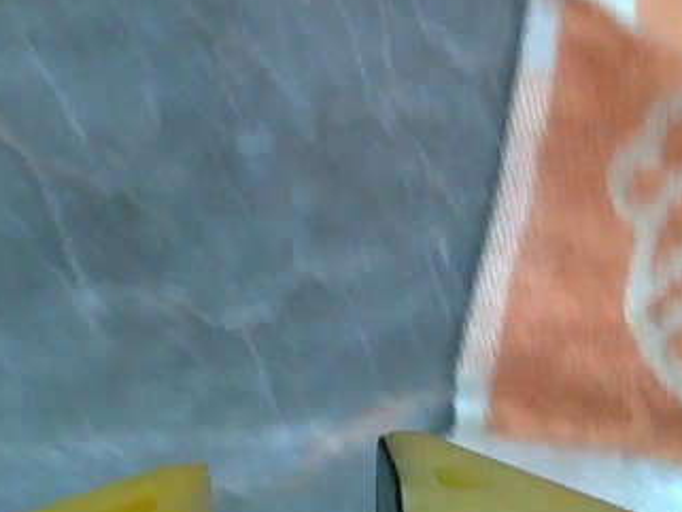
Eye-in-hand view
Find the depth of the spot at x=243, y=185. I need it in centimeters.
14.4
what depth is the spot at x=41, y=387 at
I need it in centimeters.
14.4
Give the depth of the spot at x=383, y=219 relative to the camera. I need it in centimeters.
15.0
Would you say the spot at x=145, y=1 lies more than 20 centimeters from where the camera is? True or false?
False.
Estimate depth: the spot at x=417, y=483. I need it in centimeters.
8.3
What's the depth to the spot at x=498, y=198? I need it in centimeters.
15.4
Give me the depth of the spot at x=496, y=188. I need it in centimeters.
15.3
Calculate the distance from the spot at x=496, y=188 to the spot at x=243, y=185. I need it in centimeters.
4.6
